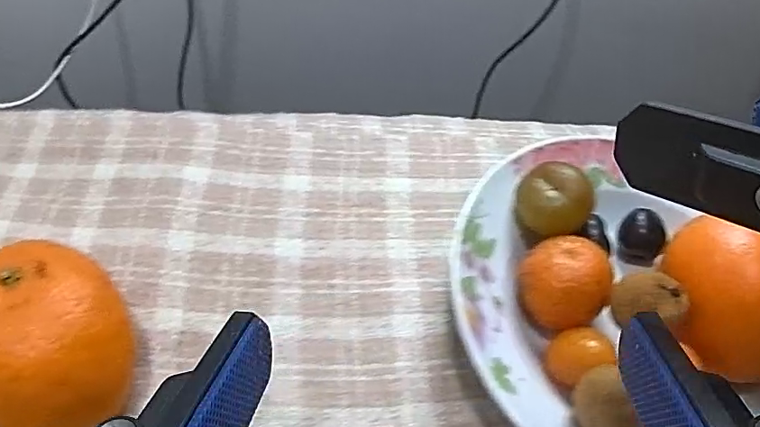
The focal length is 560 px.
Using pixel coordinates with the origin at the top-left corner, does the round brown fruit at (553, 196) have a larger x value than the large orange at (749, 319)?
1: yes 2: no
2: no
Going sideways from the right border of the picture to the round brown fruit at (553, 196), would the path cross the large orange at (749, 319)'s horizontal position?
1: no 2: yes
2: yes
